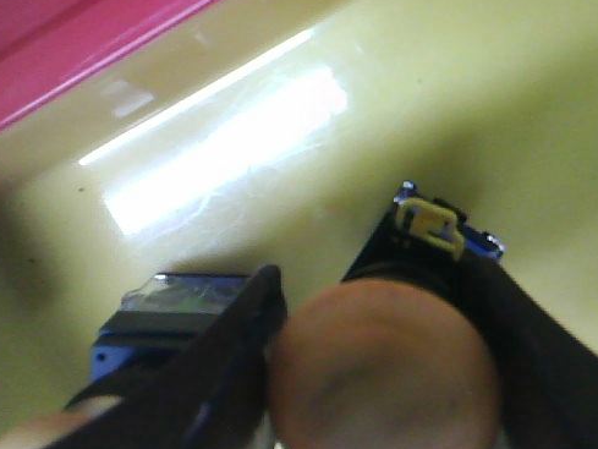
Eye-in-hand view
Please report the distance between the lens and the button near (387, 367). Give it in inches. Digits only.

3.2

